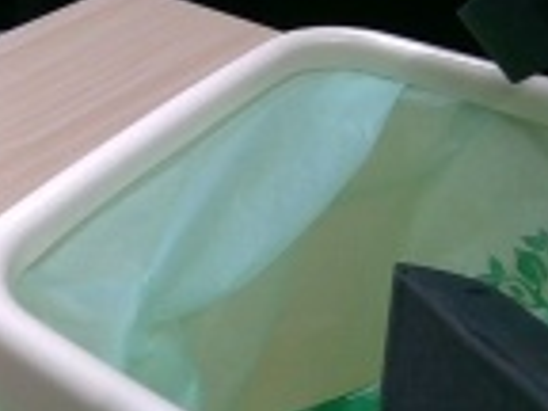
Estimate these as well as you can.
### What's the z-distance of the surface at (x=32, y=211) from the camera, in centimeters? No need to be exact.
16 cm

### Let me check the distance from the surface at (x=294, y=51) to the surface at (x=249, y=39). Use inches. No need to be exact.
14 in

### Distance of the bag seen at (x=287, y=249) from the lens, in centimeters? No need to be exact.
21 cm

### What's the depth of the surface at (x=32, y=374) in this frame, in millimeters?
131 mm

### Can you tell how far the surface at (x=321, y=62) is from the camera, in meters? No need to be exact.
0.24 m

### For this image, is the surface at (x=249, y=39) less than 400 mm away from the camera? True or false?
False

